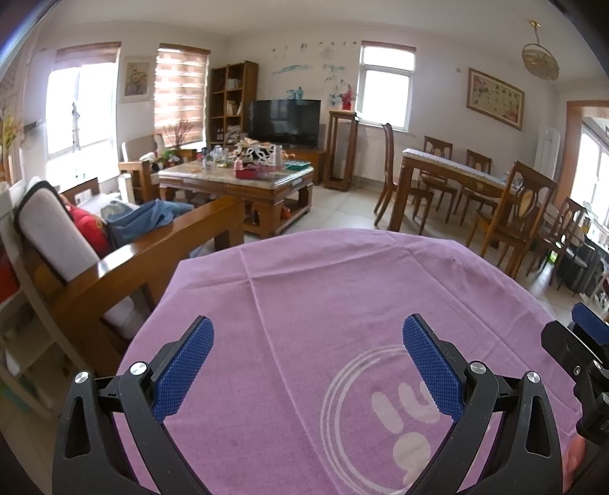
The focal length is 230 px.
the TV at (283, 122) observed depth: 308 centimetres.
the wooden sofa at (126, 262) camera depth: 52 centimetres.
d(the cluttered coffee table at (235, 181), the wooden sofa at (126, 262)): 122 centimetres.
nearer the camera, the cluttered coffee table at (235, 181) or the purple cloth at (324, 297): The purple cloth.
